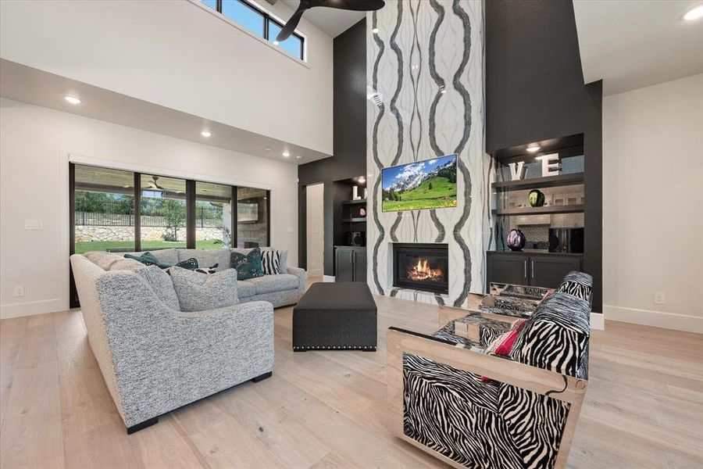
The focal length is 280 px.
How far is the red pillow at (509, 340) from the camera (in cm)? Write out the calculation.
Edge pixels: (521, 319), (501, 356)
True span: about 18.9 cm
Apparent span = sqrt((521 - 501)^2 + (356 - 319)^2) = 42 px
Distance from the camera = focal length * true span / apparent span = 280 * 18.9 / 42 = 126.0 cm
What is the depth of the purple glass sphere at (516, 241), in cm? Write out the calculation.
Edge pixels: (516, 228), (516, 251)
True span: about 30.9 cm
Apparent span = 251 - 228 = 23 px
Distance from the camera = focal length * true span / apparent span = 280 * 30.9 / 23 = 376.2 cm
